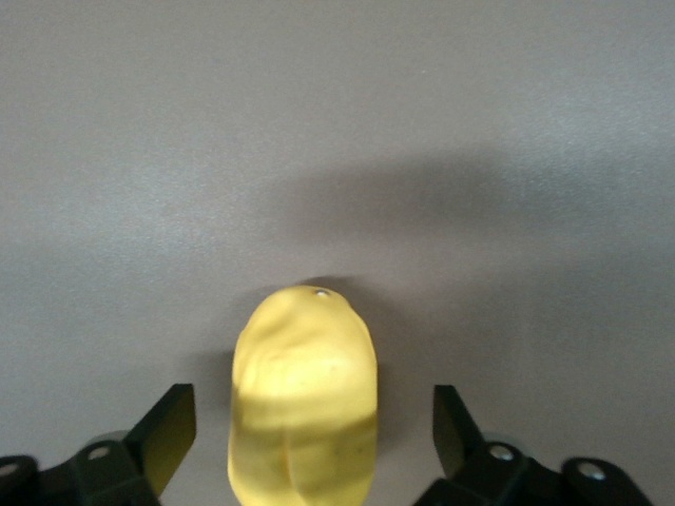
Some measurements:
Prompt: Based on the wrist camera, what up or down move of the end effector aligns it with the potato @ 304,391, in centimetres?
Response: up: 2.2 cm

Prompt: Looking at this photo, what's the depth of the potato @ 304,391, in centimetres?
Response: 13.0 cm

